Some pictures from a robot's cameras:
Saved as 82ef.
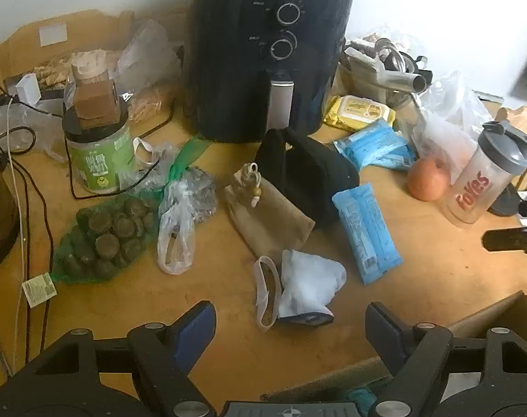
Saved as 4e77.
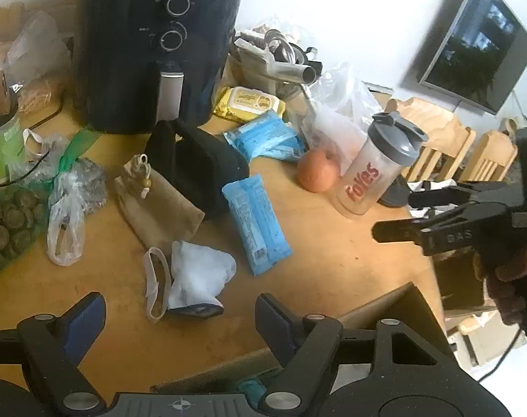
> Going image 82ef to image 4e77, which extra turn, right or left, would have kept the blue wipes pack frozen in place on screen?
left
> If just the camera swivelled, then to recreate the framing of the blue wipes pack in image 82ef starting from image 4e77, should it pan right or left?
left
